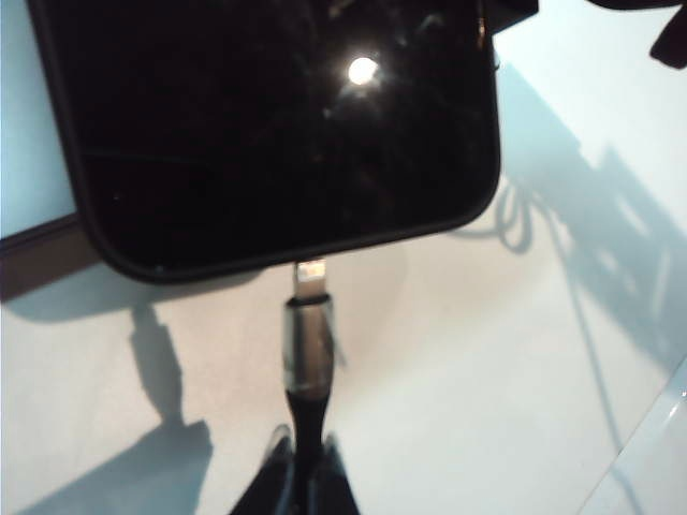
### Check: pixel (552,129) nearer than 120 mm to camera?
No

### quick check: pixel (571,399) or pixel (630,196) closer to cam?
pixel (571,399)

### Can you tell how far pixel (5,26) is from the camera, in millimeters? Leave out the unit.
130

